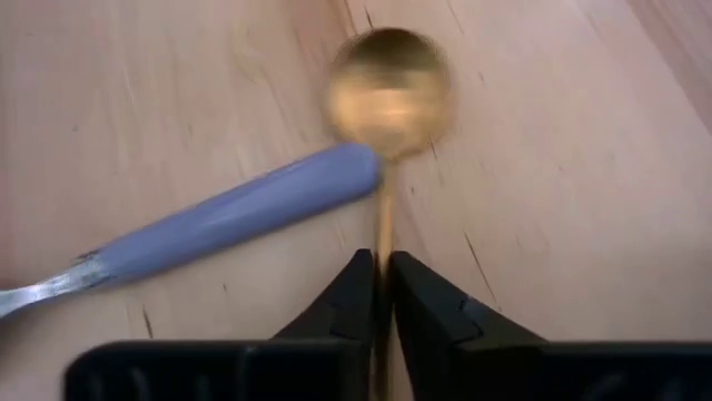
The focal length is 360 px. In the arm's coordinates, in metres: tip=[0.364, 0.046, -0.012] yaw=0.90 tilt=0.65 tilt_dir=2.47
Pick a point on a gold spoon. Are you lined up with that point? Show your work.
Gold spoon: pixel (388, 91)
Spot straight below the gripper: (386, 265)
Gap right in the picture ≈ 0.001 m
Gap up in the picture ≈ 0.056 m
Picture right, in the arm's axes = (cos(yaw), sin(yaw)) = (cos(0.90), sin(0.90)) = (0.622, 0.783)
Picture up, in the arm's axes = (-sin(yaw), cos(yaw)) = (-0.783, 0.622)
Move = gap right · picture right + gap up · picture up = 0.001 · (0.622, 0.783) + 0.056 · (-0.783, 0.622) = (-0.043, 0.036) m
Target = tip + move = (0.364, 0.046) + (-0.043, 0.036) = (0.321, 0.082) m
Distance to move = √((-0.043)² + 0.036²) = 0.056 m
Lined up (within 0.02 m)? 0.056 ≥ 0.02, so no
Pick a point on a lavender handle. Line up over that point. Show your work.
Lavender handle: pixel (246, 212)
Spot straight below the gripper: (386, 265)
Gap right in the picture ≈ -0.042 m
Gap up in the picture ≈ 0.015 m
Picture right, in the arm's axes = (cos(yaw), sin(yaw)) = (cos(0.90), sin(0.90)) = (0.622, 0.783)
Picture up, in the arm's axes = (-sin(yaw), cos(yaw)) = (-0.783, 0.622)
Move = gap right · picture right + gap up · picture up = -0.042 · (0.622, 0.783) + 0.015 · (-0.783, 0.622) = (-0.038, -0.024) m
Target = tip + move = (0.364, 0.046) + (-0.038, -0.024) = (0.326, 0.022) m
Distance to move = √((-0.038)² + (-0.024)²) = 0.045 m
Lined up already (within 0.02 m)? 0.045 ≥ 0.02, so no
